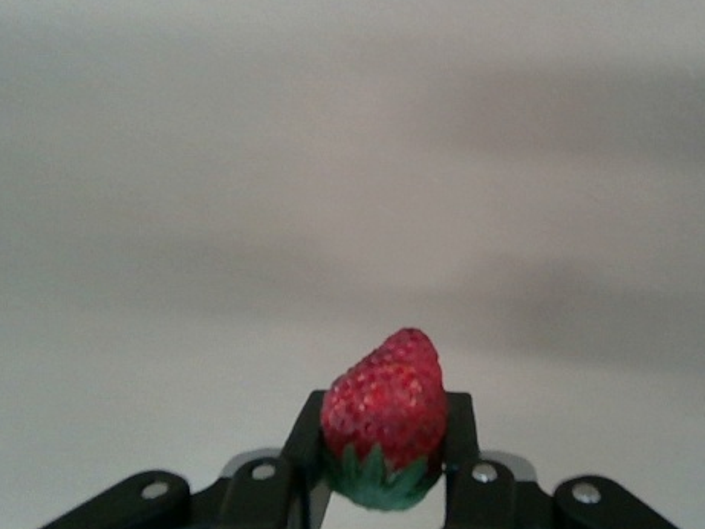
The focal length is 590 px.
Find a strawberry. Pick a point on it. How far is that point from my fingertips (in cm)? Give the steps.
Where the fingertips would meet: at (393, 427), depth: about 16.4 cm
Strawberry: at (386, 408), depth: about 13.4 cm
Forward = object depth - fingertip depth = 13.4 - 16.4 = -3.0 cm
Right of the fingertips: about 0.0 cm
Down from the fingertips: about -1.5 cm
Distance = sqrt(forward^2 + right^2 + down^2) = sqrt((-3.0)^2 + 0.0^2 + (-1.5)^2) = 3.4 cm
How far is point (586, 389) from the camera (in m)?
0.26
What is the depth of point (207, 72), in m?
0.22
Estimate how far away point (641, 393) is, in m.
0.26
